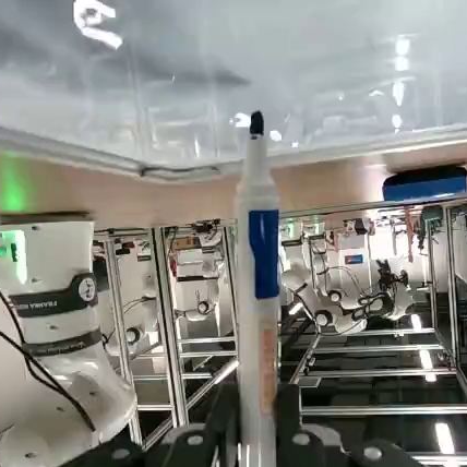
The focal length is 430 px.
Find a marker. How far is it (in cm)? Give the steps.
Position in the image: (256, 326)
Endpoints: (238, 309), (278, 309)
Size in pixels = 278 - 238 = 40 px
True size ~ 1.2 cm
Distance = focal length * true size / size in pixels = 430 * 1.2 / 40 = 12.9 cm
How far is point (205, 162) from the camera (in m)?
0.272
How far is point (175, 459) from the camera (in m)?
0.099
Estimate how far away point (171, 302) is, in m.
1.528
